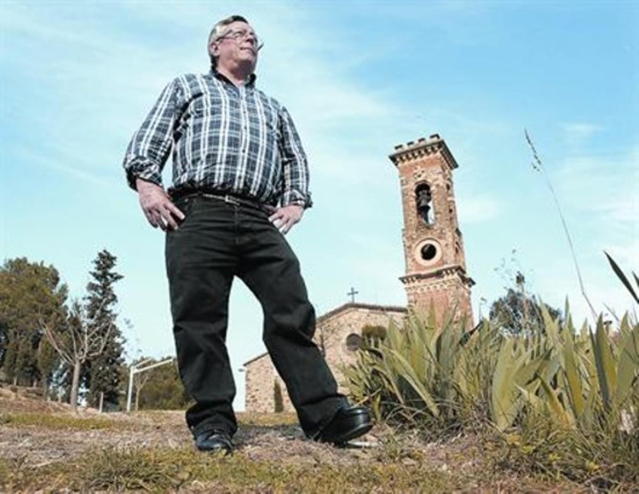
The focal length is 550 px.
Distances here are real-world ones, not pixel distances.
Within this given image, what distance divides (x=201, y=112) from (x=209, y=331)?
1005mm

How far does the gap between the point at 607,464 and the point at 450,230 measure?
94.6 feet

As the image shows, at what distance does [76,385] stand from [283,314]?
2503 cm

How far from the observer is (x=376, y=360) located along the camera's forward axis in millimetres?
3271

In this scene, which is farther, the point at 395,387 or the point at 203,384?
the point at 395,387

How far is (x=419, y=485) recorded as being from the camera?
153 cm

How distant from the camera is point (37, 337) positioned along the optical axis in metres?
43.8

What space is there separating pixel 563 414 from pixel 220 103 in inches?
75.6

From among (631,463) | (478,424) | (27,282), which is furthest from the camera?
(27,282)

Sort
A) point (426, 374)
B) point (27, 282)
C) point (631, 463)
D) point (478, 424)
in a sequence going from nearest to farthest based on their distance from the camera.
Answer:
point (631, 463) → point (478, 424) → point (426, 374) → point (27, 282)

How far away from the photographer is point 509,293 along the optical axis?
297 cm

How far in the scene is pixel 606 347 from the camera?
1.78 m

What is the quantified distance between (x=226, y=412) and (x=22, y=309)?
1860 inches

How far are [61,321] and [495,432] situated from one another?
43.1m

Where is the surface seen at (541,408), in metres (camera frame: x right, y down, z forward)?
(0.79, 0.58, 1.96)

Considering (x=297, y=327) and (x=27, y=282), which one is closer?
(x=297, y=327)

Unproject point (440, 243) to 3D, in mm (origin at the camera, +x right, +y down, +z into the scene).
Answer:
(6577, -188, 29734)

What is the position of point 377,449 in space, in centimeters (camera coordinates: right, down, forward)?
(22, 77, 209)

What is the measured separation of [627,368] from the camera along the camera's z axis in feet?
5.62

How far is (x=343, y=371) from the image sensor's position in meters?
3.79

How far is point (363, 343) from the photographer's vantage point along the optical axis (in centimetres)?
384

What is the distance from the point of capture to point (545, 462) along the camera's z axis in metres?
1.73

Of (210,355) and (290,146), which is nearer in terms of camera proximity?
(210,355)
